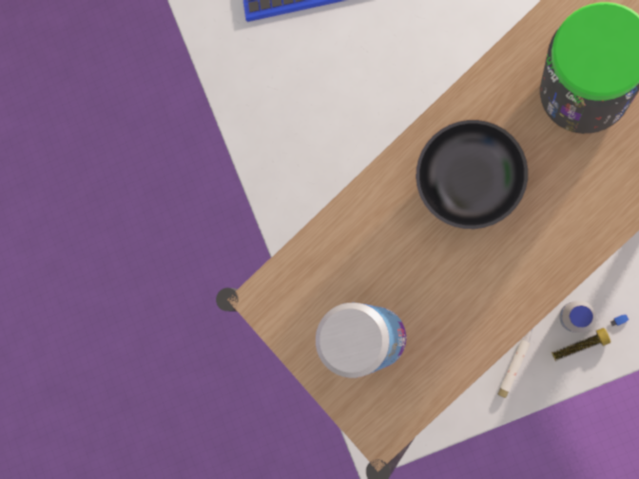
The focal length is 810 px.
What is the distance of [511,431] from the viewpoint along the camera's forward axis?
1.810 metres

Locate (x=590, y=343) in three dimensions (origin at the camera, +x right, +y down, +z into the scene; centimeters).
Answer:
(38.5, 14.8, 114.2)

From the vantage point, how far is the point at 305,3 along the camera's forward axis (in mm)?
1287

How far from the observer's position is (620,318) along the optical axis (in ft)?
3.763

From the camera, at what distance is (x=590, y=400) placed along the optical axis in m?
1.783

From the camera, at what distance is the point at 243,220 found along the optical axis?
1990 millimetres

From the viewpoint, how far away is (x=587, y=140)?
68.5cm

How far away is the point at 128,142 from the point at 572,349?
51.85 inches

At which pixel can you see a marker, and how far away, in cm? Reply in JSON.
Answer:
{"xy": [514, 365], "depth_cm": 116.5}

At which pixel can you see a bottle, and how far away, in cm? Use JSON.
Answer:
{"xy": [577, 316], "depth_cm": 107.6}

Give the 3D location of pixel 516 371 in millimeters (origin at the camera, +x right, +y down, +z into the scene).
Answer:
(285, 190, 1165)

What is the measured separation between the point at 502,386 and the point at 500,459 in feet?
2.345

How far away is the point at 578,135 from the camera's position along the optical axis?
68.7 centimetres

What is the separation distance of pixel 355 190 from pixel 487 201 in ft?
0.382

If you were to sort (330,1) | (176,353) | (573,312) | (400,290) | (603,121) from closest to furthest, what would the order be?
1. (603,121)
2. (400,290)
3. (573,312)
4. (330,1)
5. (176,353)

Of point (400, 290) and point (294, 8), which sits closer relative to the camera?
point (400, 290)

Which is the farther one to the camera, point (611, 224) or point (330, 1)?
point (330, 1)

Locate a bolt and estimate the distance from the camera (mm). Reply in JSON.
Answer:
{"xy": [583, 344], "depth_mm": 1144}

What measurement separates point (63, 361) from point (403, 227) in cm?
155.0

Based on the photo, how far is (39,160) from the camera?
2.119m

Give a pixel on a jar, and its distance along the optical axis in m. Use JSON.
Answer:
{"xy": [595, 67], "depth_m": 0.579}
